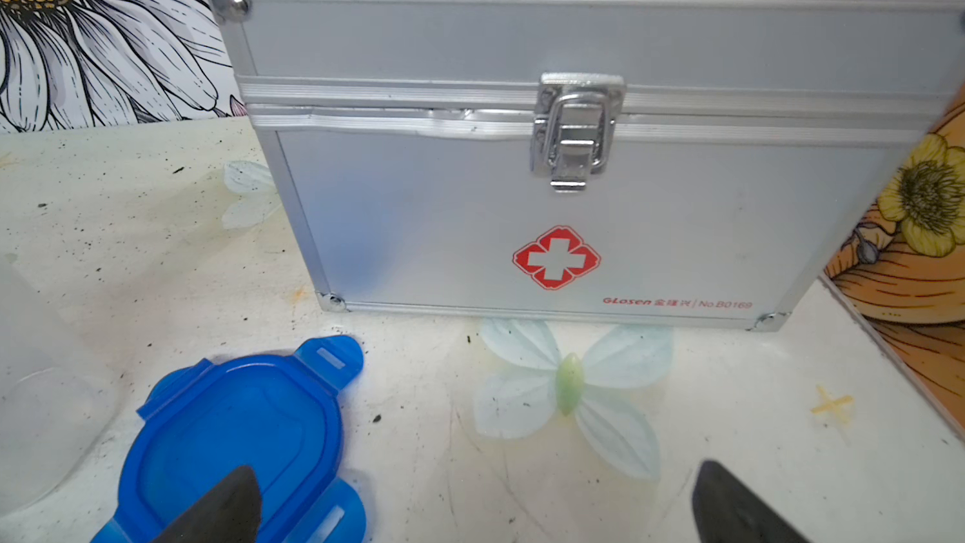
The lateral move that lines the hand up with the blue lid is 4.1 inches left.
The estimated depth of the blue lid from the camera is 8.0 inches.
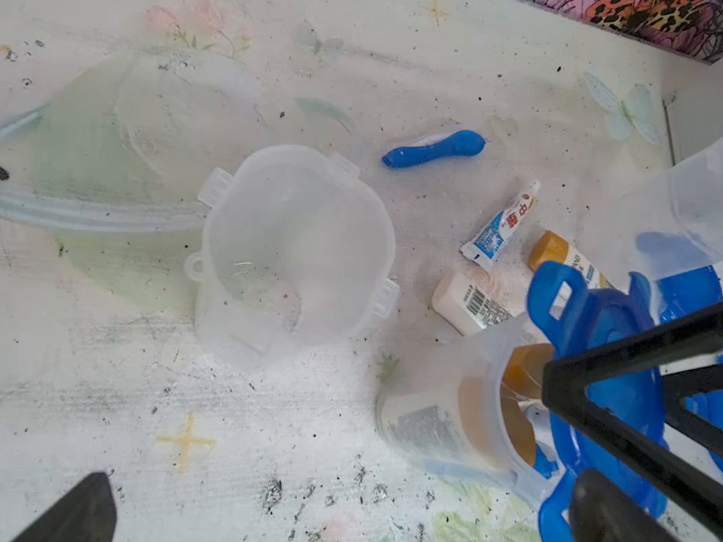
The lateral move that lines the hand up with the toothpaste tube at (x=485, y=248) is 4.4 inches right.
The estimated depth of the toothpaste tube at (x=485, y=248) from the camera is 14.9 inches.
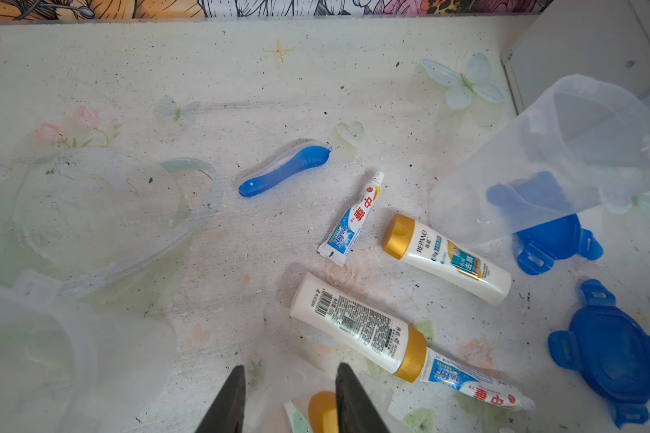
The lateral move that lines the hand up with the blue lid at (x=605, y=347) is 11.7 inches right.
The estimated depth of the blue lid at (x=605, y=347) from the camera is 10.1 inches.
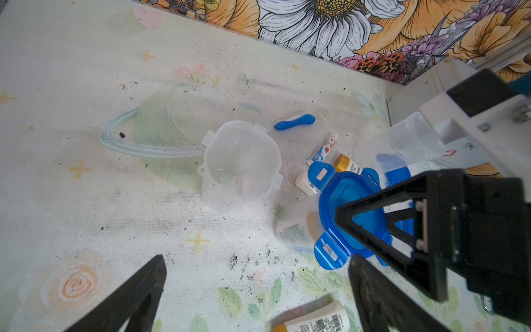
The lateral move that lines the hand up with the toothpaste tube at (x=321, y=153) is 5.1 inches right.
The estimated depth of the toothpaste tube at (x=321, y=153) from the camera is 15.2 inches.
